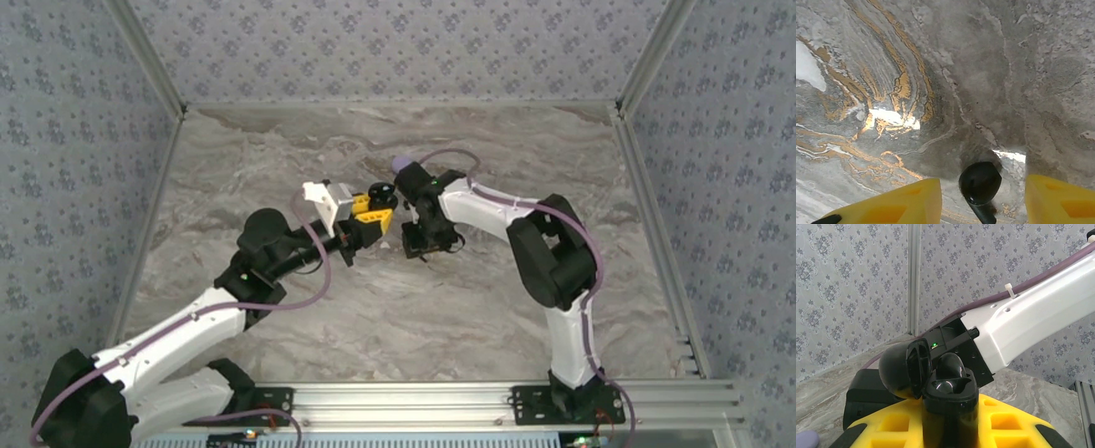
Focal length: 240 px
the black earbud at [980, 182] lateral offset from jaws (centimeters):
left by 0.1
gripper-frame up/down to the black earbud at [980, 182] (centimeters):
up by 0.4
